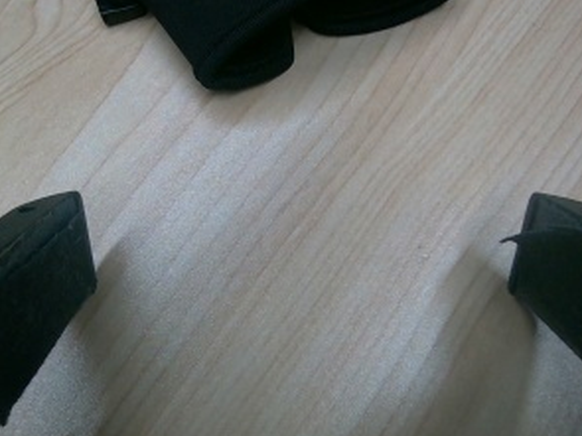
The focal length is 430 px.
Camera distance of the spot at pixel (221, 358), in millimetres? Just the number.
89
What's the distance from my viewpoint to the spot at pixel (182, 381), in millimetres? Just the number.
87
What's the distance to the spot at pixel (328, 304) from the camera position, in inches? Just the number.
3.7
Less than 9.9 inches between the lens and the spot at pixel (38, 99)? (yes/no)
yes
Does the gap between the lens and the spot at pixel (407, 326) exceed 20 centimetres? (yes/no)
no
